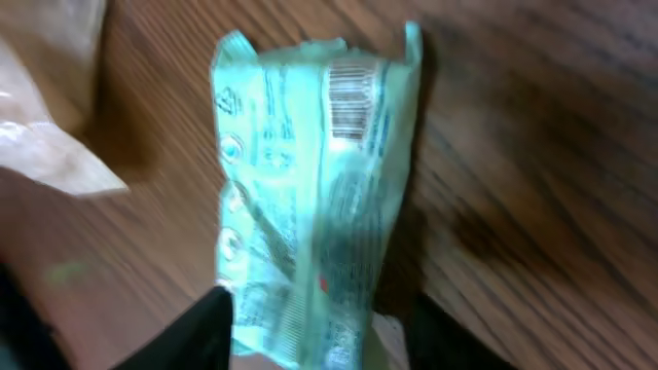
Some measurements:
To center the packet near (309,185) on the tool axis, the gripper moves 0.2 inches to the left and 1.1 inches up.
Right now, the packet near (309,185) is 1.4 inches from the gripper tips.
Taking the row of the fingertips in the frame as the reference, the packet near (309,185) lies above it.
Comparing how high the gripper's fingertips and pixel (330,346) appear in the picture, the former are higher.
